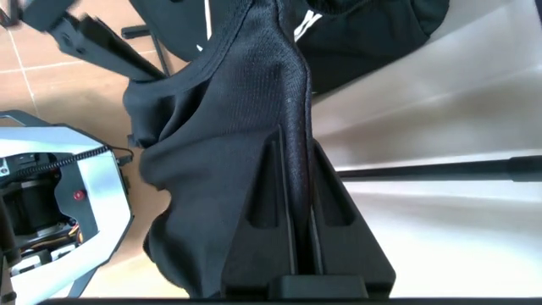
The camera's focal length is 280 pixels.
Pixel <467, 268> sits 19.1 inches from the camera.
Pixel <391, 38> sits 15.9 inches from the camera.
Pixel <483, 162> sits 10.1 inches from the camera.
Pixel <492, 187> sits 18.0 inches from the camera.
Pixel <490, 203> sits 18.0 inches from the camera.
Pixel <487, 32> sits 13.8 inches from the camera.
